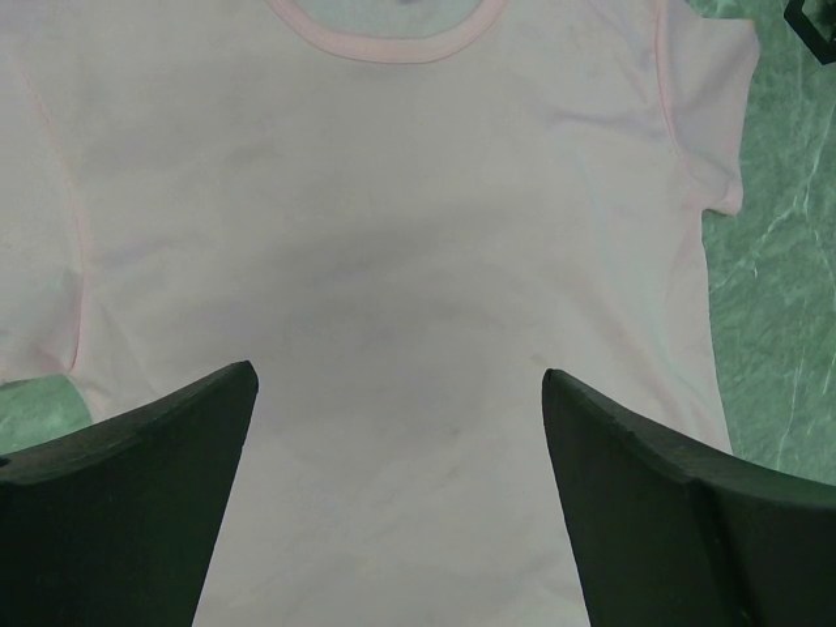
1. Does the sleeve at (707, 58) appear to the left or to the right of the clothing at (410, 225) in the frame?
Right.
2. In the image, is the sleeve at (707, 58) up or down from the clothing at (410, 225)?
Up.
3. fingertips past the clothing at (410, 225) after moving the gripper 0.07 m forward? Return a boolean.
False
